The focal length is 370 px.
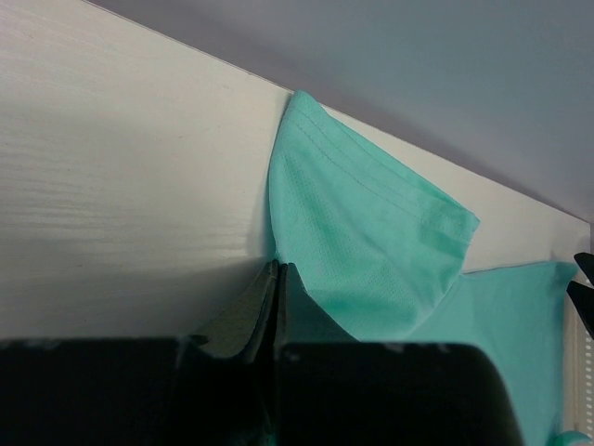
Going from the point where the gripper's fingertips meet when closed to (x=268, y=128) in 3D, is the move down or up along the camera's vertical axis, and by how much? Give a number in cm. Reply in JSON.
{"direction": "up", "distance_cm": 6.0}

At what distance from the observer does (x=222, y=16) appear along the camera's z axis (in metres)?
0.12

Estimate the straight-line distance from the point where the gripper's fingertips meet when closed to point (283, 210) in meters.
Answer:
0.03

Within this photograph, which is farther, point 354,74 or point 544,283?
point 544,283

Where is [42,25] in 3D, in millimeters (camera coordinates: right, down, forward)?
(-73, -58, 104)

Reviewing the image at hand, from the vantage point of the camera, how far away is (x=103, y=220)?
0.373 feet

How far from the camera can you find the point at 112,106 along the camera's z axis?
0.12m

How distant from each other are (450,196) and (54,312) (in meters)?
0.25

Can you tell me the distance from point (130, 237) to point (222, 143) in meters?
0.05

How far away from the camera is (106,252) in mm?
114

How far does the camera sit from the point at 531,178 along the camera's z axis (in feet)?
1.13

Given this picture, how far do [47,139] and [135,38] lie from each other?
4.6cm

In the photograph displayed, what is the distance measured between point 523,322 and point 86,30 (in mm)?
469

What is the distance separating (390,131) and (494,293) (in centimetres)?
22.0

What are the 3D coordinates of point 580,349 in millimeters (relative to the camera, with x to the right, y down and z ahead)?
(427, 183, 540)

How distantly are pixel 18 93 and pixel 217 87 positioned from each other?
2.58 inches

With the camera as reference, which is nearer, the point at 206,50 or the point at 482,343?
the point at 206,50

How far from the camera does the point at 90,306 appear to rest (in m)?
0.11

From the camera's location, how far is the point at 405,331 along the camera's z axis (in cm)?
22.5

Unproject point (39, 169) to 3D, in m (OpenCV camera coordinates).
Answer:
(-0.073, -0.016, 0.102)

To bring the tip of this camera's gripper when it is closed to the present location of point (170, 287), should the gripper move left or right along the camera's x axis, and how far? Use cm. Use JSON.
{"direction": "left", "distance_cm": 3.9}

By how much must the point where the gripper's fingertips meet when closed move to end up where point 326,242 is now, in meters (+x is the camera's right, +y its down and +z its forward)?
(0.020, -0.010, 0.028)

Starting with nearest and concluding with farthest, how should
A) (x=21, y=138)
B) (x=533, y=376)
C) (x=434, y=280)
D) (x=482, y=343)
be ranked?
(x=21, y=138) < (x=434, y=280) < (x=482, y=343) < (x=533, y=376)

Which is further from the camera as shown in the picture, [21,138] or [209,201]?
[209,201]

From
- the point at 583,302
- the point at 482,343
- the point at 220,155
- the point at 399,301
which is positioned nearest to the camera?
the point at 220,155

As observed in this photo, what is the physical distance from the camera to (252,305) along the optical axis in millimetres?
96

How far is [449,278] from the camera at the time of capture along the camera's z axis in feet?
0.89
